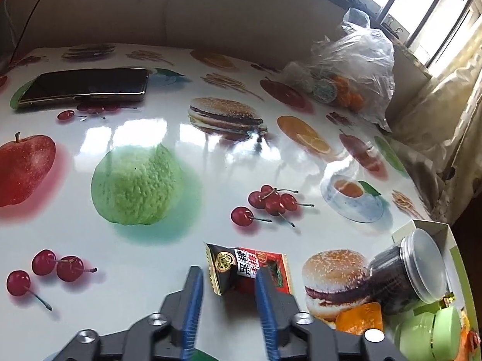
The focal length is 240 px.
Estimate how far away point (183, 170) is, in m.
0.192
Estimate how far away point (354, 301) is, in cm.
17.4
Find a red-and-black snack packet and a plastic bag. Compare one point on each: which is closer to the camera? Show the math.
Red-and-black snack packet: at (234, 267), depth ~ 13.6 cm
Plastic bag: at (358, 64), depth ~ 30.3 cm
Comparison: 13.6 < 30.3
Closer to the camera: red-and-black snack packet
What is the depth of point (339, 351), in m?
0.062
